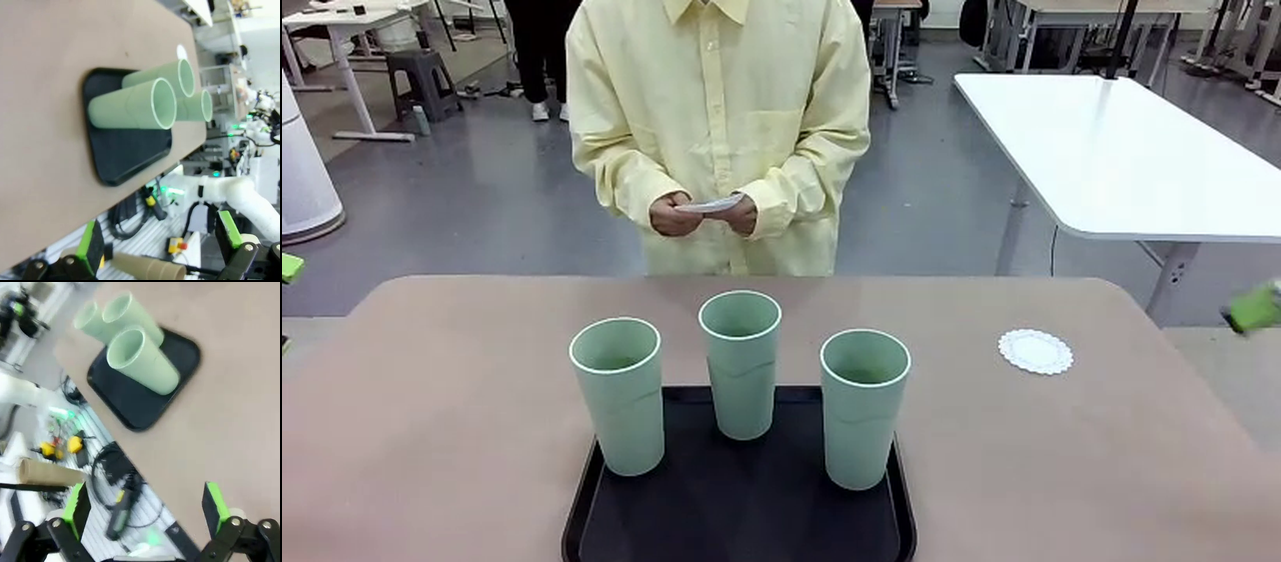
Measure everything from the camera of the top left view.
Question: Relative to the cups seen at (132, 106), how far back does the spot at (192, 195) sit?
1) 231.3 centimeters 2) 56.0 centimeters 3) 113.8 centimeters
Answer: 2

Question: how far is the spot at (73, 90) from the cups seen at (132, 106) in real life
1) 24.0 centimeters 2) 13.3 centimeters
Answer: 2

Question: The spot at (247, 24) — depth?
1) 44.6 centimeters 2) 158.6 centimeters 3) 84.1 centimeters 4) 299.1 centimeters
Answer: 4

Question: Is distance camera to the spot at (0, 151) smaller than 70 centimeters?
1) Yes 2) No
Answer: 1

